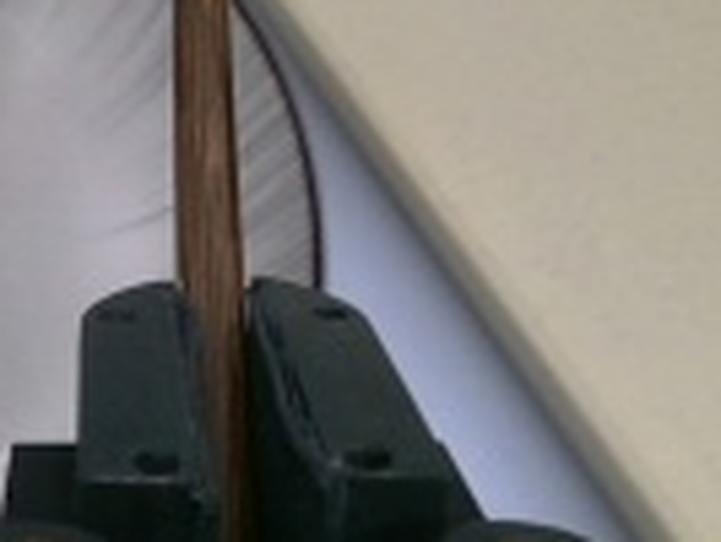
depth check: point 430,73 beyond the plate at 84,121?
yes
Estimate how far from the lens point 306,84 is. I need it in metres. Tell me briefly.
The distance from the camera to point 306,84 is 0.203 m.
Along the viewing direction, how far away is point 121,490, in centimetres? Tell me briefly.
From where the picture was taken, point 121,490 is about 7.4 cm away.
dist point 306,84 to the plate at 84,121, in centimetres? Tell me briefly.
Going straight from point 306,84 to the plate at 84,121 covers 4.2 cm.
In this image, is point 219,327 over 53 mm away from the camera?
yes
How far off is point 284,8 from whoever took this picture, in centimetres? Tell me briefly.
The distance from the camera to point 284,8 is 19.9 cm.
